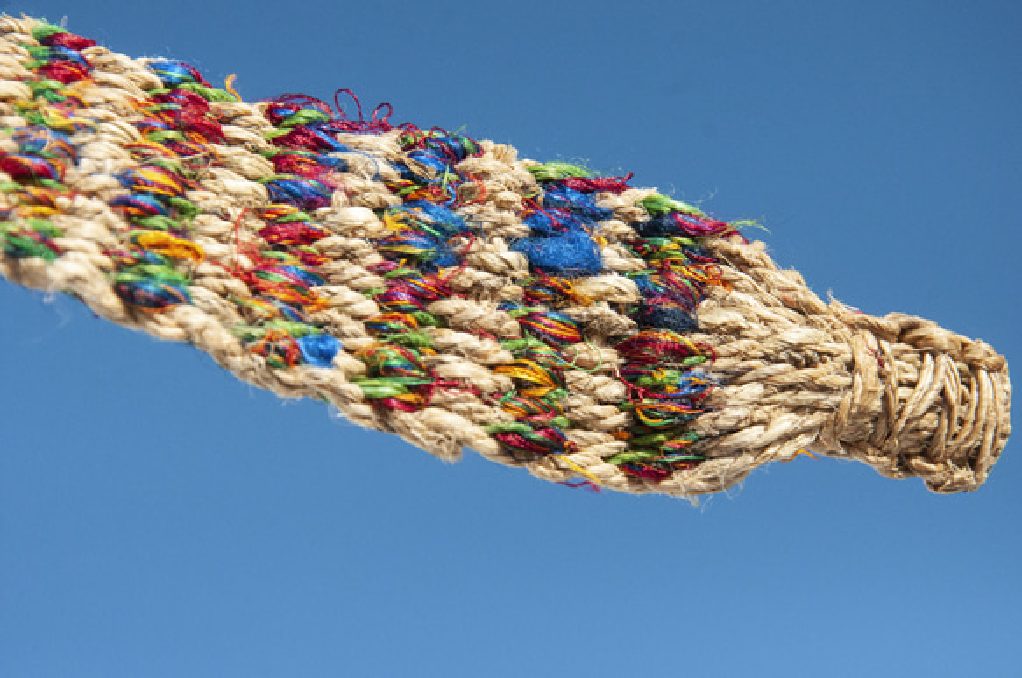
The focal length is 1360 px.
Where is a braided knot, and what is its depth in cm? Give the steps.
Position in the image: (921, 402)
Endpoints: (838, 316), (998, 454)
Span in the image = √((998 - 838)² + (454 - 316)²) = 211 px
Actual span ≈ 4.2 cm
Depth = focal length × actual span / span in the image = 1360 × 4.2 / 211 = 27.1 cm
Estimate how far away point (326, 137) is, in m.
0.277
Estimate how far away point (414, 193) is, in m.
0.276
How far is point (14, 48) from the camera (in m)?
0.263
